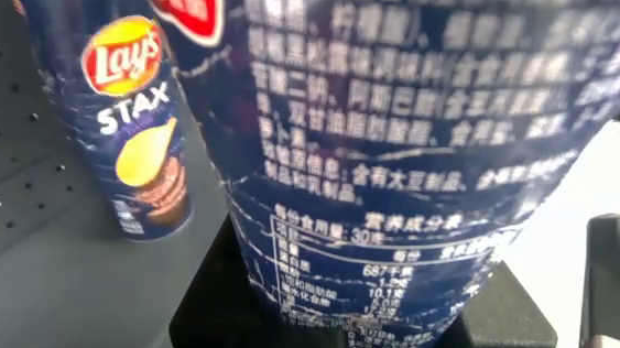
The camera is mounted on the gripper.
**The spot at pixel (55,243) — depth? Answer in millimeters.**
Looks like 294 mm.

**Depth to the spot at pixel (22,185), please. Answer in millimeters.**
The depth is 279 mm.

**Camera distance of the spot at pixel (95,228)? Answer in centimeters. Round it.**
About 31 cm from the camera.

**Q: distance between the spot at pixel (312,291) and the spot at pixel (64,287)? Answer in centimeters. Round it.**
That's roughly 28 cm.

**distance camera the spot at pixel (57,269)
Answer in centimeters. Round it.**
I'd estimate 28 cm.

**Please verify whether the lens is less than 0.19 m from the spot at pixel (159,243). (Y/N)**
N

